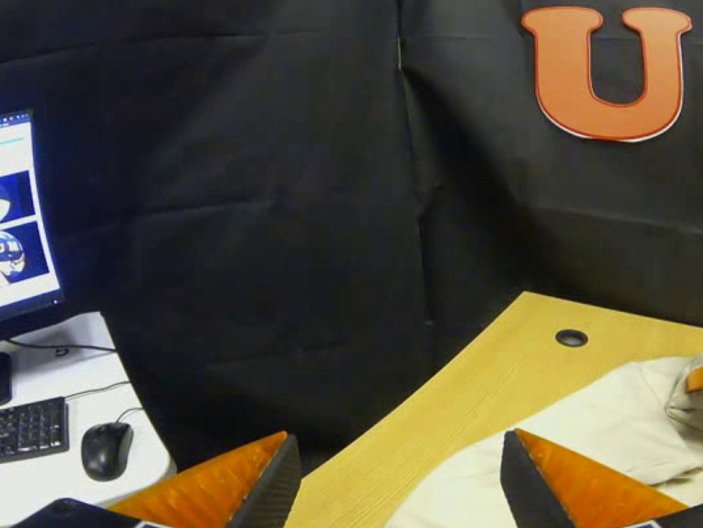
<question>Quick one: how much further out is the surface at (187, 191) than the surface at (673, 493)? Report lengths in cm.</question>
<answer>43.5 cm.</answer>
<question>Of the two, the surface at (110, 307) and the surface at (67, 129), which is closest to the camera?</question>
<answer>The surface at (67, 129).</answer>
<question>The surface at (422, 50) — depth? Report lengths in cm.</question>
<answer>74.1 cm.</answer>
